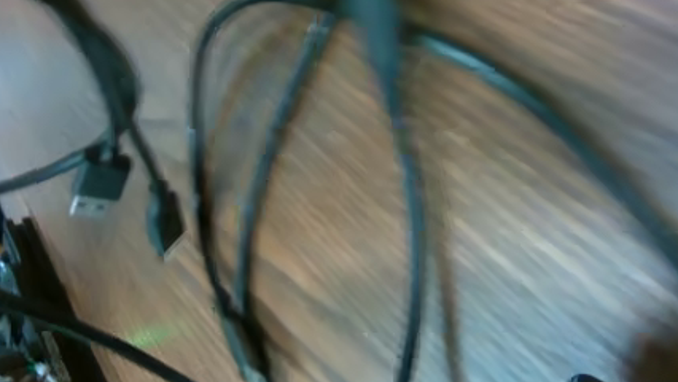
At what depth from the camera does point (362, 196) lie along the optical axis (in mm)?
149

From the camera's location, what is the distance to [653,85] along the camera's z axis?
0.096 metres

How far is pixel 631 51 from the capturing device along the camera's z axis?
98 millimetres

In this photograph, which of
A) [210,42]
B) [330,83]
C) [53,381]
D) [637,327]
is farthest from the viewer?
[53,381]

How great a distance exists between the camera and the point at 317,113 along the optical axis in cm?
15.9

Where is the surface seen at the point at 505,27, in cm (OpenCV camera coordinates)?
(3.6, -3.5, 11.5)

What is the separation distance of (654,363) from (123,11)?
253 mm

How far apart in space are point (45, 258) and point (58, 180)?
3.13 inches

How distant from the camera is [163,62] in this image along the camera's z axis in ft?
0.738

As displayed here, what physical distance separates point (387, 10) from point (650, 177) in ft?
0.222

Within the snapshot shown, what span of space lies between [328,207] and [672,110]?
3.63 inches

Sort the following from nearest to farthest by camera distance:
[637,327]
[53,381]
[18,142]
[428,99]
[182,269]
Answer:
[637,327] < [428,99] < [182,269] < [53,381] < [18,142]

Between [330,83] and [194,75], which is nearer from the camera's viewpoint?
[330,83]

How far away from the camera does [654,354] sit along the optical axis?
100 mm

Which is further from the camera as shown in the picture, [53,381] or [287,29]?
[53,381]

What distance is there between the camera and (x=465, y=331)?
129 millimetres

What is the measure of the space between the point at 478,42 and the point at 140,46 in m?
0.175

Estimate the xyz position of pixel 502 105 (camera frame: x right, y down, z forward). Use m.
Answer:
(0.036, -0.019, 0.117)

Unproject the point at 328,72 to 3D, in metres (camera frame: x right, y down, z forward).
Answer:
(-0.003, -0.035, 0.154)

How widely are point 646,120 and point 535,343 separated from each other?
52 millimetres

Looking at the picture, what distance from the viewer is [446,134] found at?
12.8 centimetres

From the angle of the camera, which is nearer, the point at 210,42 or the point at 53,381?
the point at 210,42

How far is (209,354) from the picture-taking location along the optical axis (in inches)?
8.71
